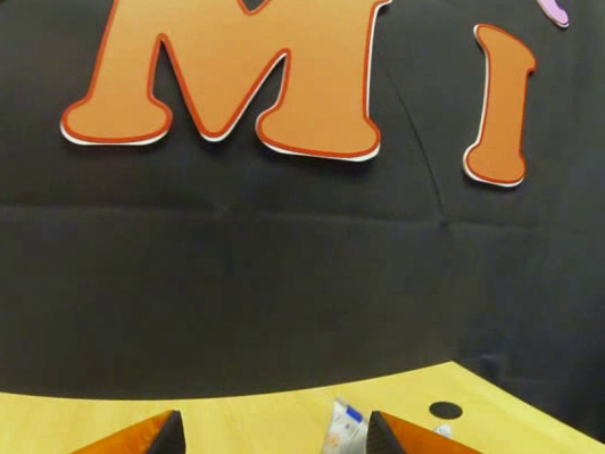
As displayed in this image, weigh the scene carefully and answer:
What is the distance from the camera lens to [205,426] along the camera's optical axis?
15.91 inches

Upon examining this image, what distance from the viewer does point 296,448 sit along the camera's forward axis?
38.1cm

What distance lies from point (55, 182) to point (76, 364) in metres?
0.265

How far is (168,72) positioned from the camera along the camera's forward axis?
353 mm

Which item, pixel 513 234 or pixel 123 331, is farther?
pixel 513 234

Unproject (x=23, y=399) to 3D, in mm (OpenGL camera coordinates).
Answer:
(-403, -277, -353)

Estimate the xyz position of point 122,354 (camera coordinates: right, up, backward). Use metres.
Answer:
(-0.232, -0.184, -0.400)

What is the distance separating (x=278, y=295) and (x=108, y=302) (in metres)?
0.215

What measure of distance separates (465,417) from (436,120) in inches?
20.19

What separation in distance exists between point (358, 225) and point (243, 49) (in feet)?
0.951

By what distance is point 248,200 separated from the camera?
41.9cm

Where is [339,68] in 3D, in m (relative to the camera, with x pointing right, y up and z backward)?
(0.048, 0.223, -0.411)

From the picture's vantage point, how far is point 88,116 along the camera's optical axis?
12.97 inches

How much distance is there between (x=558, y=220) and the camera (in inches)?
25.29

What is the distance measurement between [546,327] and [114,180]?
886 mm

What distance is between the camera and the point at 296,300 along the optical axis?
472 mm

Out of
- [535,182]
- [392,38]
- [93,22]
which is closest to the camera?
[93,22]

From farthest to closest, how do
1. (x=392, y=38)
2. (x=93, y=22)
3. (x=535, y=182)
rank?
(x=535, y=182) > (x=392, y=38) > (x=93, y=22)

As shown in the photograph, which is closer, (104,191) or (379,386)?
(104,191)

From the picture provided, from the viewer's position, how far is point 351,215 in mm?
471

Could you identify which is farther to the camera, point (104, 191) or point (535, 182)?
point (535, 182)

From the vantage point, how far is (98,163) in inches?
13.70

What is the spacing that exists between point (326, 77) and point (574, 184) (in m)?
0.632
